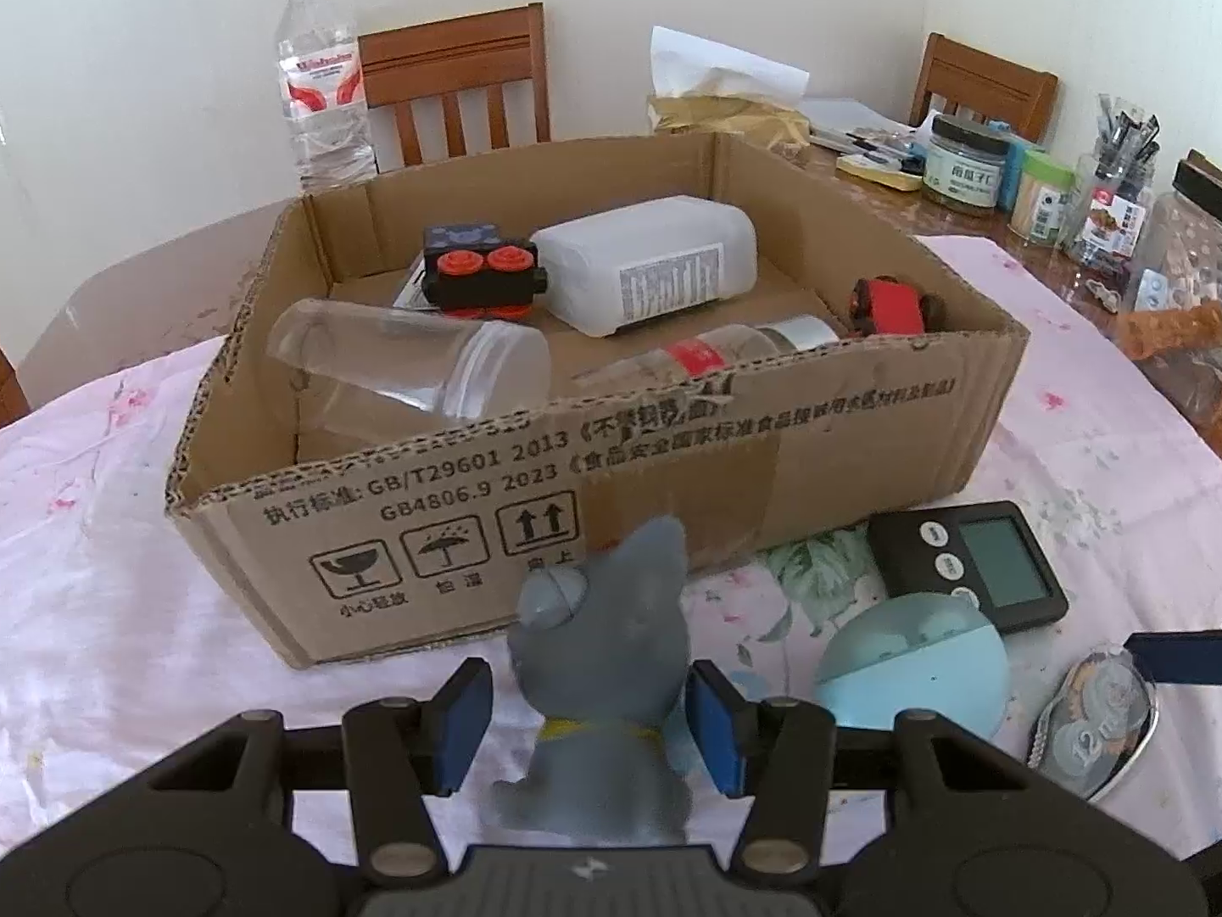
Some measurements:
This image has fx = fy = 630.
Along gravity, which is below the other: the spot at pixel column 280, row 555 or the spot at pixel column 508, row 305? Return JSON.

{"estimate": "spot at pixel column 508, row 305"}

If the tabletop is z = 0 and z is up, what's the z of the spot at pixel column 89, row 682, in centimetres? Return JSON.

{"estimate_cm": 0.0}

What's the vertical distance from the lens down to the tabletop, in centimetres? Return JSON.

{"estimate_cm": 16.1}

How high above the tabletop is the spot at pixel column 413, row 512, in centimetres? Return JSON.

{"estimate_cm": 5.8}

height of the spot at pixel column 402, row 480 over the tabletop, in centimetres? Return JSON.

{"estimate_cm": 6.8}

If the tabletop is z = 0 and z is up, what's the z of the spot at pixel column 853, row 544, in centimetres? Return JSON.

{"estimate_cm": 0.0}

